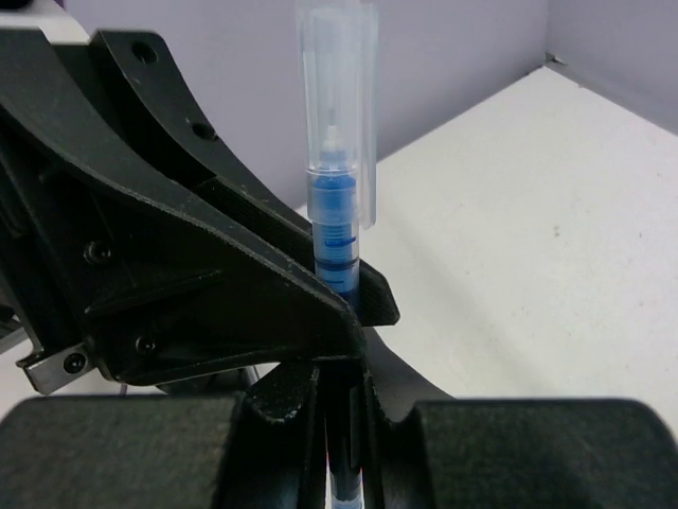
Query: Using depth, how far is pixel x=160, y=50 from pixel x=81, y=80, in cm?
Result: 2.8 centimeters
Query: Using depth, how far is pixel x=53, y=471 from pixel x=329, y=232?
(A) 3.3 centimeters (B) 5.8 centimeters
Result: B
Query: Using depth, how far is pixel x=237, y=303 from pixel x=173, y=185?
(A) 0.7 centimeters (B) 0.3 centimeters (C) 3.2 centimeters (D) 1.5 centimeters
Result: C
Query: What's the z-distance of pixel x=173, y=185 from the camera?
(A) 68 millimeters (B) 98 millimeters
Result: B
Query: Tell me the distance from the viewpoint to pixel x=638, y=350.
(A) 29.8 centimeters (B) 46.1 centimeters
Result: B
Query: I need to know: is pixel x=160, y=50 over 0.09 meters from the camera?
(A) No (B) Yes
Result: B
